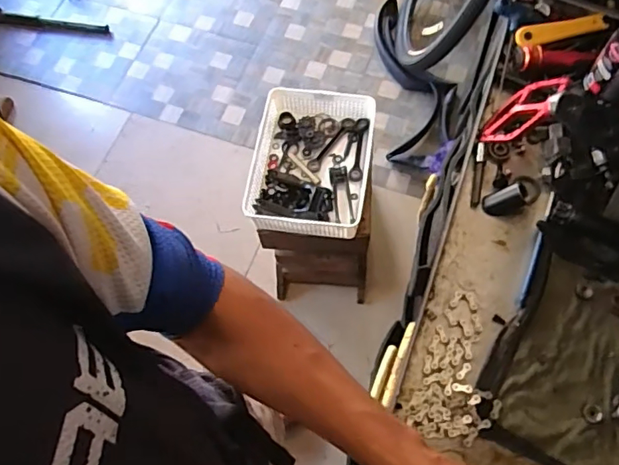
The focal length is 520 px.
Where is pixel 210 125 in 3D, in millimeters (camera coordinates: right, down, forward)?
(-331, -360, 1758)

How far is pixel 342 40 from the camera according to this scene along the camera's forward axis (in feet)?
6.14

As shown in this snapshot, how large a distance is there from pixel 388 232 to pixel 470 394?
1.05 metres

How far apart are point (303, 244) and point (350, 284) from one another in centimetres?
31.5

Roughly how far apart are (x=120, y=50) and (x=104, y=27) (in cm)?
13.0

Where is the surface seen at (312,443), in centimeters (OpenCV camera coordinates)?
(0.7, 53.0, 131.0)

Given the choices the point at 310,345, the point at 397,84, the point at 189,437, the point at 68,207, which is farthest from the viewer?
the point at 397,84

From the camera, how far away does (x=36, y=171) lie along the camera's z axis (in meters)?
0.26

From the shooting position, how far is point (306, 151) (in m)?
1.21

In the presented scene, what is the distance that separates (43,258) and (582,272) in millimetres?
572

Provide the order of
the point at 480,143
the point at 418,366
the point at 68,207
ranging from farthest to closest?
the point at 480,143 > the point at 418,366 > the point at 68,207

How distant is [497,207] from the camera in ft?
2.11

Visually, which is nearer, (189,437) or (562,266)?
(189,437)

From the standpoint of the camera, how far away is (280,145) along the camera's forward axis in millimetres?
1218

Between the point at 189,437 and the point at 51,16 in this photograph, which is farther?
the point at 51,16

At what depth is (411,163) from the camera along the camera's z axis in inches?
63.56

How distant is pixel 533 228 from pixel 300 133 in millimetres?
707

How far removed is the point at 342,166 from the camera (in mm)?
1181

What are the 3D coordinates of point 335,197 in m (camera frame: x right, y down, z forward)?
(0.058, -0.077, 1.154)

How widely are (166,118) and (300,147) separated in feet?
2.49

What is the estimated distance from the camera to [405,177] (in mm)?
1620

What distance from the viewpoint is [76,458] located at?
23.8 cm
